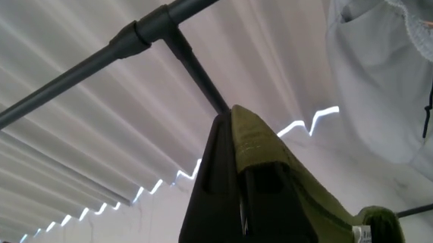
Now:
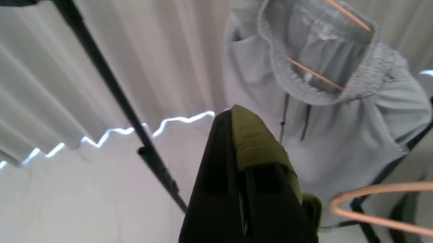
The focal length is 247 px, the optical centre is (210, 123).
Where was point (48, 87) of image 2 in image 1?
[142, 130]
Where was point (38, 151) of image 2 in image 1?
[142, 189]
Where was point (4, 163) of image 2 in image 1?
[119, 204]
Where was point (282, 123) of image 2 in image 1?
[428, 108]
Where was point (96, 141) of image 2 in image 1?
[190, 173]
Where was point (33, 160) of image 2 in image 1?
[140, 199]
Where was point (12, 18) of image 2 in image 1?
[107, 78]
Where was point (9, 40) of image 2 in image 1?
[107, 97]
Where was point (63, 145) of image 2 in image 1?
[161, 181]
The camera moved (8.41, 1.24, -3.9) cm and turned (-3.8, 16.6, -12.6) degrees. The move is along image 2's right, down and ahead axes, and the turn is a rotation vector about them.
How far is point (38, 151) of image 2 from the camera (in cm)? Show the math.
Same point in image 1: (142, 189)
Lens distortion: small
With the camera's turn undone = (142, 189) rotated by (3.8, -16.6, 12.6) degrees = (44, 153)
Disparity in x = 44 - 38 = 6 px, too small to triangulate
Depth by eye ~ 160.2 cm
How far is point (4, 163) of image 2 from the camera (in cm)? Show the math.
Same point in image 1: (119, 204)
Lens distortion: small
With the camera's turn undone = (119, 204) rotated by (3.8, -16.6, 12.6) degrees = (11, 165)
Disparity in x = 11 - 4 = 7 px, too small to triangulate
Depth by eye ~ 160.7 cm
